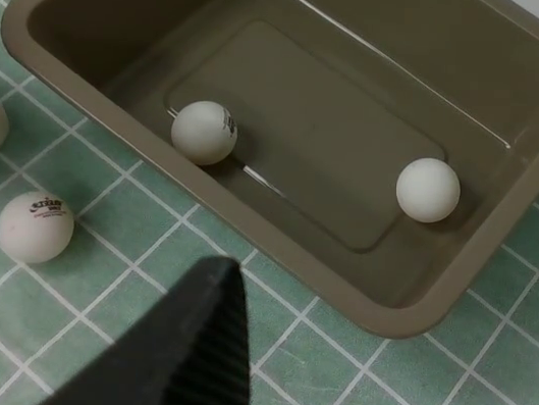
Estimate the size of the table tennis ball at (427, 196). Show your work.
True span ≈ 3.9 cm
Opposite edges: (427, 158), (427, 221)
Apparent span = 221 - 158 = 63 px
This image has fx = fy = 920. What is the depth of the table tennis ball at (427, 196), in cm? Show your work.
Distance = focal length * true span / apparent span = 920 * 3.9 / 63 = 57.0 cm
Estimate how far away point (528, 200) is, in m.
0.508
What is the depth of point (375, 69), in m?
0.651
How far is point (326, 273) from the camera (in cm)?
46.5
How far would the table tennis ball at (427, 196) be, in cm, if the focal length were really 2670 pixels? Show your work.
Distance = focal length * true span / apparent span = 2670 * 3.9 / 63 = 165.3 cm
